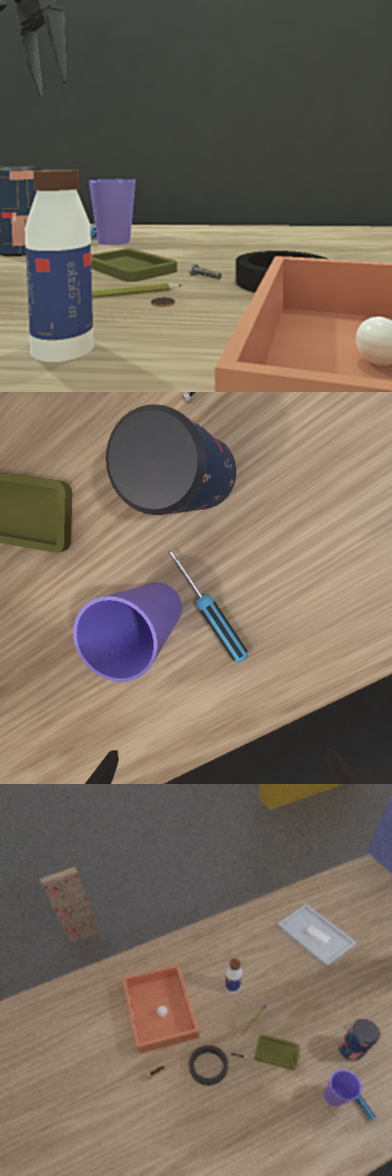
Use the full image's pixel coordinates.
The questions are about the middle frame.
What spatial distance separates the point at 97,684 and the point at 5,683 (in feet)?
0.41

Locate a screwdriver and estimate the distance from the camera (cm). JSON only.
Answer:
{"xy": [217, 621], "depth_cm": 36.0}

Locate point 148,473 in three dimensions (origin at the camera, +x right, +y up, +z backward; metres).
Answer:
(-0.029, 0.071, -0.237)

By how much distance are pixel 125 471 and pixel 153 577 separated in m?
0.16

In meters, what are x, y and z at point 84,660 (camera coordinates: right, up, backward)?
(-0.090, -0.059, -0.313)

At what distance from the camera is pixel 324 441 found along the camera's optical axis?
315mm

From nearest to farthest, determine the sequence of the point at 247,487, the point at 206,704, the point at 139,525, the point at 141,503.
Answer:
the point at 141,503
the point at 247,487
the point at 139,525
the point at 206,704

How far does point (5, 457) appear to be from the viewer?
400 millimetres

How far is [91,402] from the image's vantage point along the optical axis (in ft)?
1.19

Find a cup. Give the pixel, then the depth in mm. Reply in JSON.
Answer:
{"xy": [124, 630], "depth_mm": 366}

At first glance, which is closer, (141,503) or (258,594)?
(141,503)

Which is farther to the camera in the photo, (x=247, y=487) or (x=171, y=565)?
(x=171, y=565)

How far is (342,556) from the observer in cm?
33.2

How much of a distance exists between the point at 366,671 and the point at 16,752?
1.420 ft

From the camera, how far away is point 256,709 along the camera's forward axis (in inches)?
15.35

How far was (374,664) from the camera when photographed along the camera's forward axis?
34.6 cm

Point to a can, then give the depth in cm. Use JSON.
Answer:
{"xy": [168, 462], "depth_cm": 23.2}

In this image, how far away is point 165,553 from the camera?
0.38 metres

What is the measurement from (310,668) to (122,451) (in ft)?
0.85

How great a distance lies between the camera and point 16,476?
387 mm

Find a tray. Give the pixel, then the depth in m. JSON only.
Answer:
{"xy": [19, 509], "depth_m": 0.406}
